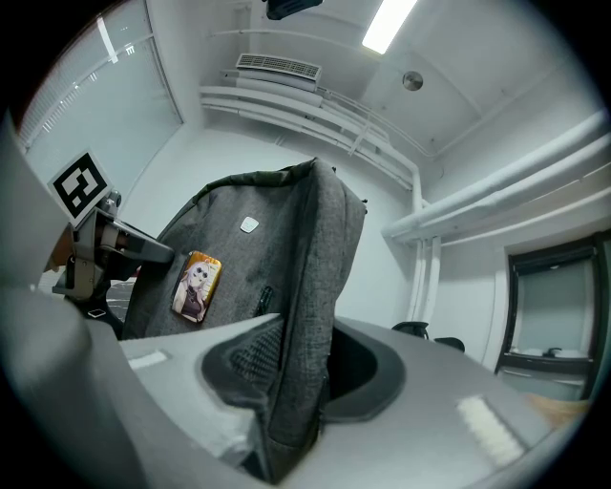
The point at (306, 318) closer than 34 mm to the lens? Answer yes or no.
no

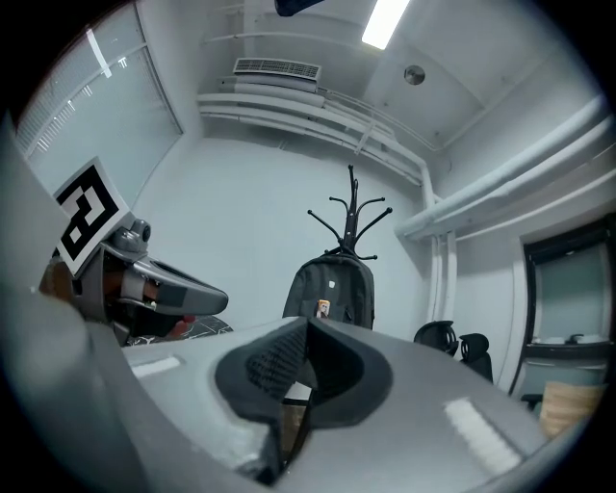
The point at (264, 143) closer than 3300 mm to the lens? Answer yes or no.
yes

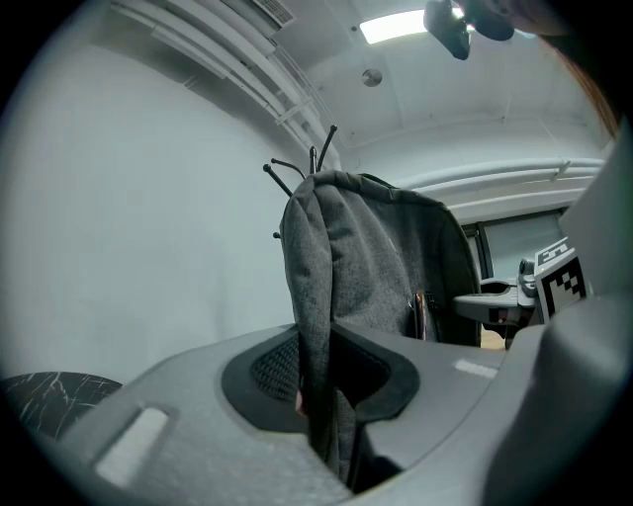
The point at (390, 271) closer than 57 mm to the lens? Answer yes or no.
no

